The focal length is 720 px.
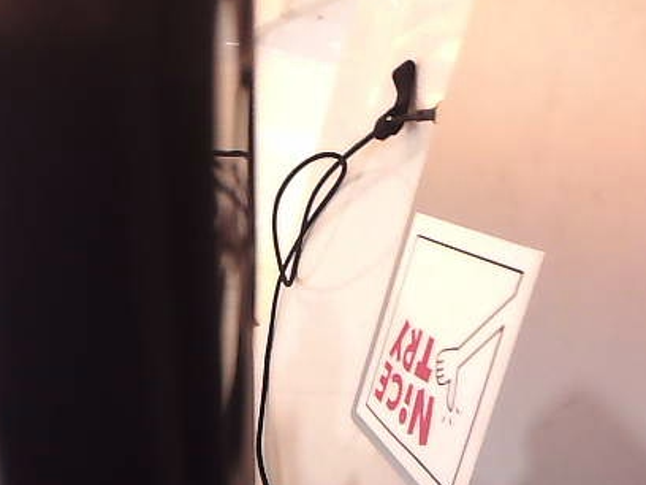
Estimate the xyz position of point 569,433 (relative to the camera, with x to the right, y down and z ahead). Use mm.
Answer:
(65, 51, 195)

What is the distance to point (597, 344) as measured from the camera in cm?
19.3

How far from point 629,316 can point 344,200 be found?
0.278 meters

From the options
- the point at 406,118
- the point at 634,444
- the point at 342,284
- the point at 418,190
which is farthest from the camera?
the point at 342,284

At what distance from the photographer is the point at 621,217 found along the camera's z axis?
0.646ft

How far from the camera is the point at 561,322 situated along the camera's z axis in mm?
208

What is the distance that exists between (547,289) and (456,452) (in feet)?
0.207

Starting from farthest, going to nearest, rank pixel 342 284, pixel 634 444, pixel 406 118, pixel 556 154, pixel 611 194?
pixel 342 284 → pixel 406 118 → pixel 556 154 → pixel 611 194 → pixel 634 444

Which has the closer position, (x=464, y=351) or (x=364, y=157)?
(x=464, y=351)

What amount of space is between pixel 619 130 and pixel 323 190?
29.4 centimetres

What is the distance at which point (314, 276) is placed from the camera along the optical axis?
1.535ft

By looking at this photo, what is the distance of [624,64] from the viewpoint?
21.1 centimetres

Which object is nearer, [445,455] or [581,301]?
[581,301]

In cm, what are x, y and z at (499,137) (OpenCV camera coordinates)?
(6.2, -3.7, 26.1)

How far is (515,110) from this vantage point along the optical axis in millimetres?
257

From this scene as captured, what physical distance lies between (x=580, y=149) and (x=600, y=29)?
3.7 centimetres

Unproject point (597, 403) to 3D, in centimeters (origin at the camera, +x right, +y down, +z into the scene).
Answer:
(7.0, 4.1, 18.9)

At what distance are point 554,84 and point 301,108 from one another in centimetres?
37.4

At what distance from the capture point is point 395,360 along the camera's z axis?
29.4cm

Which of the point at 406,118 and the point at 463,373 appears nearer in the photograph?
the point at 463,373

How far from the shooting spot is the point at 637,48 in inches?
8.16

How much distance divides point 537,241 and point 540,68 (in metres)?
0.061

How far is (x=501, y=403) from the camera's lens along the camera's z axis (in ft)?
0.736
